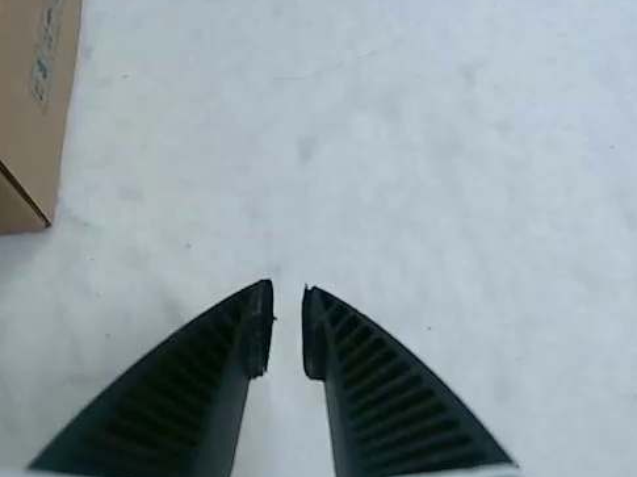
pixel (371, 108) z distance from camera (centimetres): 21.5
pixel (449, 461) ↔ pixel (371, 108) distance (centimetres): 15.0
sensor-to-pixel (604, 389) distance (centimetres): 17.2
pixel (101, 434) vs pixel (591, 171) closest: pixel (101, 434)
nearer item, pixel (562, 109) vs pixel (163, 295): pixel (163, 295)
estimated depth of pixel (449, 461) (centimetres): 8.7
